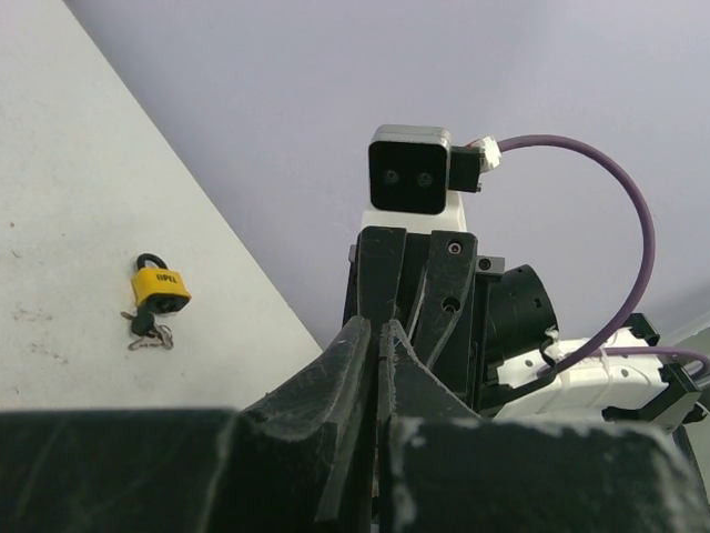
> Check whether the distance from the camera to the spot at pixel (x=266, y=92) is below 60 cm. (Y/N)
N
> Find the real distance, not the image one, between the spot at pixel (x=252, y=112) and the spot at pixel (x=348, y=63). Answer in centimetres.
16.0 cm
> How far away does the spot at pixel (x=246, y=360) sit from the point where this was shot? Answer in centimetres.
57.5 cm
